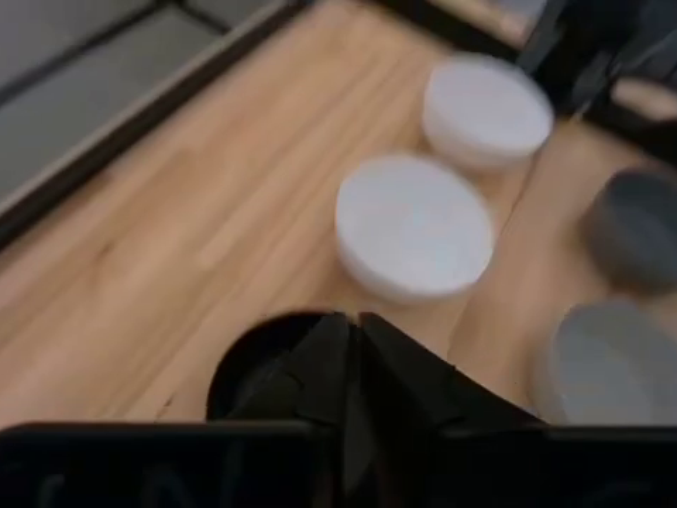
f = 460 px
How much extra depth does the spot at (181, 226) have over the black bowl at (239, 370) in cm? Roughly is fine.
by 8 centimetres
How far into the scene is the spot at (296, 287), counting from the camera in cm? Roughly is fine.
Somewhere near 44 centimetres.
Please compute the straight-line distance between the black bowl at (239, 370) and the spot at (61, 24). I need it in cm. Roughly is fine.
I'd say 196 centimetres.
